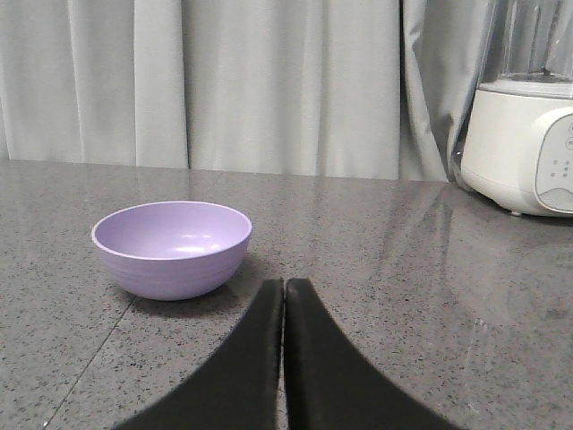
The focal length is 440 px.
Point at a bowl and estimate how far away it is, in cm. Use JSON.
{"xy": [166, 250], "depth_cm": 43.6}
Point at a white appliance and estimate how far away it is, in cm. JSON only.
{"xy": [517, 150], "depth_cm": 59.6}
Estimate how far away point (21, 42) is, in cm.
75.4
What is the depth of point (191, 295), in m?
0.361
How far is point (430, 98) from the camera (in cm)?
78.5
